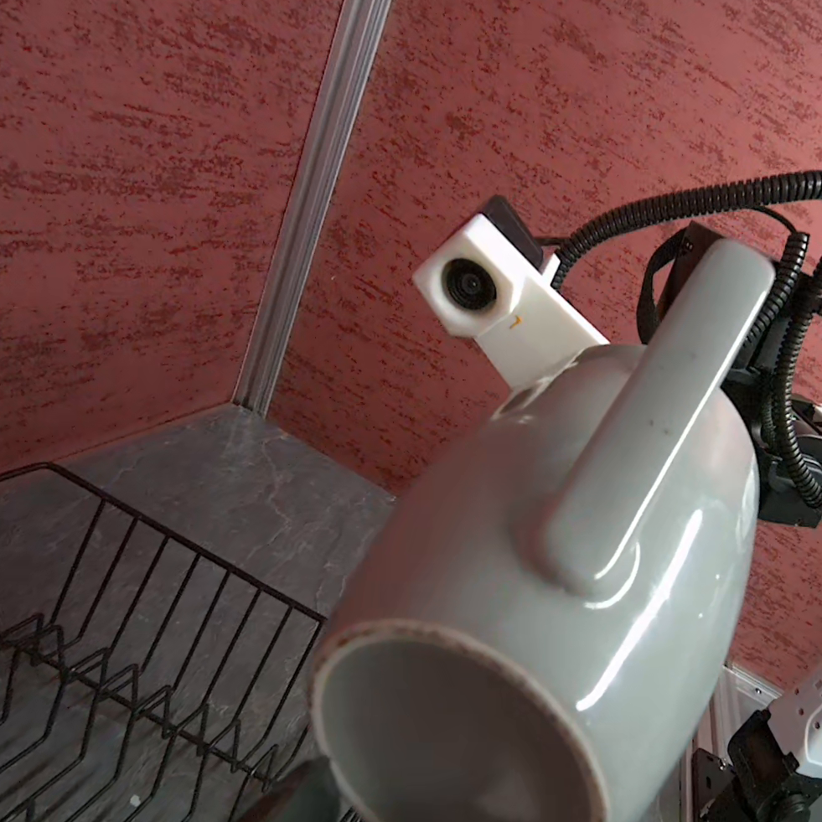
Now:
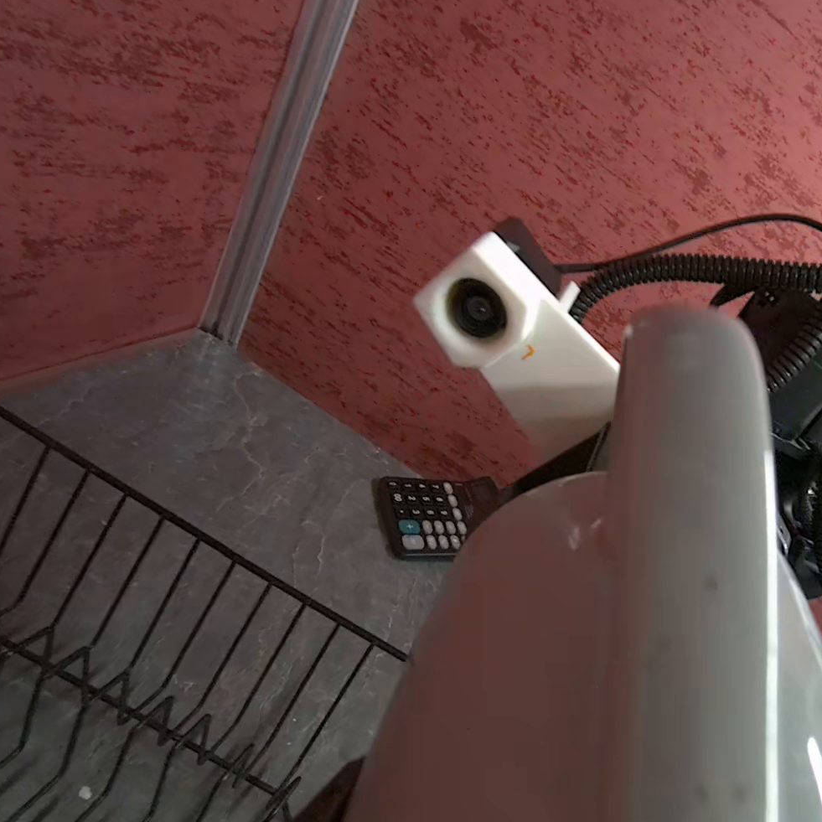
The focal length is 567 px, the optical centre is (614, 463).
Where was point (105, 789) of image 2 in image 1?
[150, 795]
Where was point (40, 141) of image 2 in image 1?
[97, 251]
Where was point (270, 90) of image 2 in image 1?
[286, 190]
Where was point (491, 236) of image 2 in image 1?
moved
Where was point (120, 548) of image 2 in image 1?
[160, 592]
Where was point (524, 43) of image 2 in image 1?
[502, 127]
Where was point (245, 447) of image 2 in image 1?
[272, 502]
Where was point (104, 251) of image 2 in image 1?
[149, 340]
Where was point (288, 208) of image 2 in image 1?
[306, 289]
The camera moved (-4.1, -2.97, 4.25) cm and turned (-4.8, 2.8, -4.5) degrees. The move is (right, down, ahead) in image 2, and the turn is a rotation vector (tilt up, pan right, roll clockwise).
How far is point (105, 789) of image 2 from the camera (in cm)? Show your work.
Match in image 1: (150, 795)
Lens distortion: small, but non-square pixels can throw off triangulation
Estimated depth ≈ 33.8 cm
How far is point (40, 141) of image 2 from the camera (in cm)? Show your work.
Match in image 1: (97, 251)
Lens distortion: small, but non-square pixels can throw off triangulation
Estimated depth ≈ 42.3 cm
